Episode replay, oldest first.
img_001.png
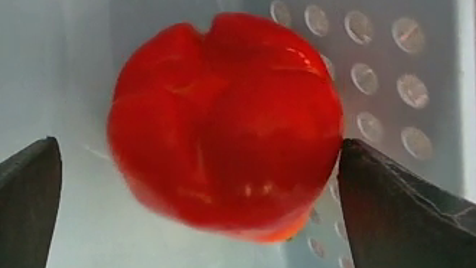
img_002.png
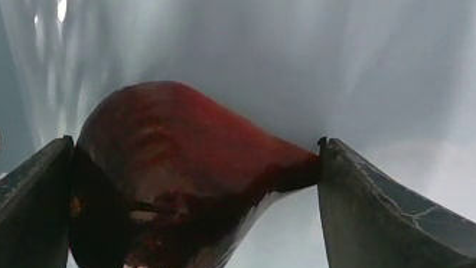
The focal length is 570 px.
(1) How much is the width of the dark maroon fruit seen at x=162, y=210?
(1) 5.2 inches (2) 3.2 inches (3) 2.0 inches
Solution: 3
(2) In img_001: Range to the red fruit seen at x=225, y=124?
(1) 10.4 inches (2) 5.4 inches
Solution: 2
